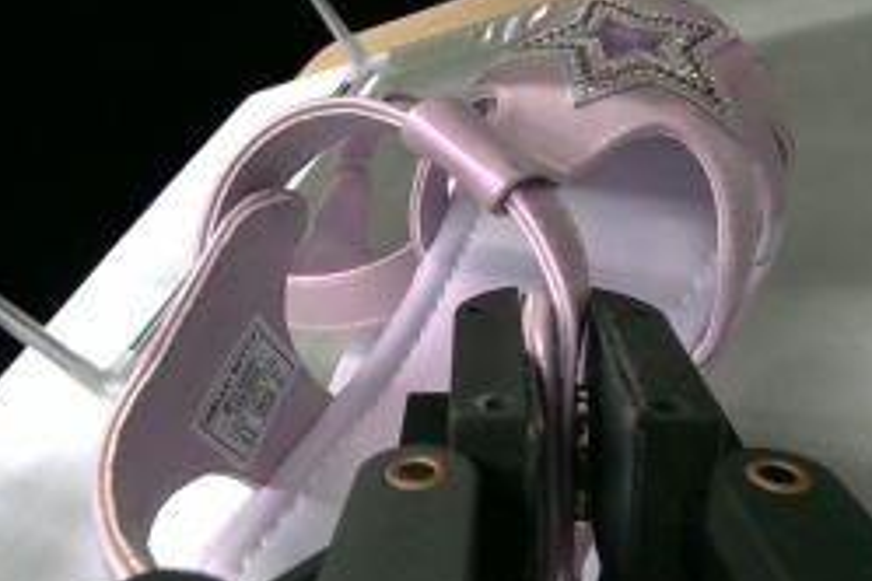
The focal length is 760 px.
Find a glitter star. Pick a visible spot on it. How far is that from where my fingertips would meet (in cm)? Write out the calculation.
Where the fingertips would meet: pixel (535, 338), depth ≈ 11.2 cm
Glitter star: pixel (628, 47), depth ≈ 13.2 cm
Ahead = object depth − fingertip depth = 13.2 − 11.2 = 2.0 cm
Right of the fingertips ≈ 1.8 cm
Down from the fingertips ≈ -4.9 cm
Straight-line distance = √(ahead² + right² + down²) = √(2.0² + 1.8² + (-4.9)²) = 5.6 cm
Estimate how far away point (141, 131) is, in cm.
108.8
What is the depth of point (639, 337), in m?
0.088
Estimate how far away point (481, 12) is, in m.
0.464
